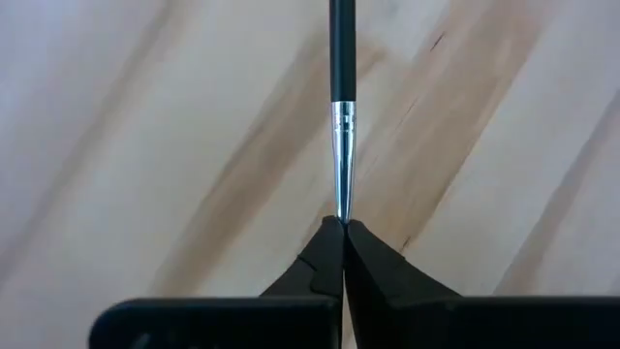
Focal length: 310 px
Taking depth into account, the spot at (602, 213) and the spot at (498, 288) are two inches apart.
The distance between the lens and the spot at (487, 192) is six inches.
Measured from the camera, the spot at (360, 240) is three inches away.
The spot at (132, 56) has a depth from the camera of five inches.
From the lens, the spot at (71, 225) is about five inches away.
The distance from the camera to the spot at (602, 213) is six inches.
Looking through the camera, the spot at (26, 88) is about five inches away.
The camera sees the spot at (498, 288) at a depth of six inches.
